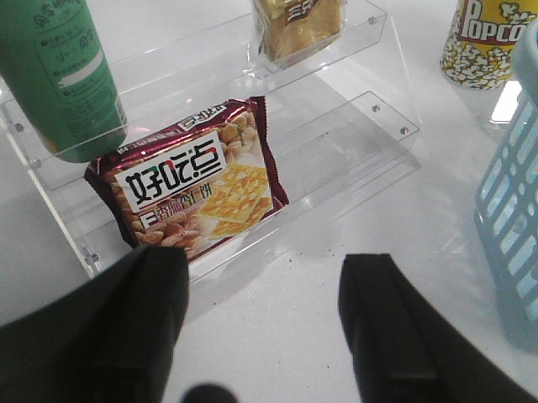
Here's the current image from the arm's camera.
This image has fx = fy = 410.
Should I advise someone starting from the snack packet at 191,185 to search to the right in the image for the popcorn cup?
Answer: yes
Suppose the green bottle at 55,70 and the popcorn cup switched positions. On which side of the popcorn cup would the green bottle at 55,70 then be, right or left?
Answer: right
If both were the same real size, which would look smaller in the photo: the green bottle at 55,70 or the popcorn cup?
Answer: the popcorn cup
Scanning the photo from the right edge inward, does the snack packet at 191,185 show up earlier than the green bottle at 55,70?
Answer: yes
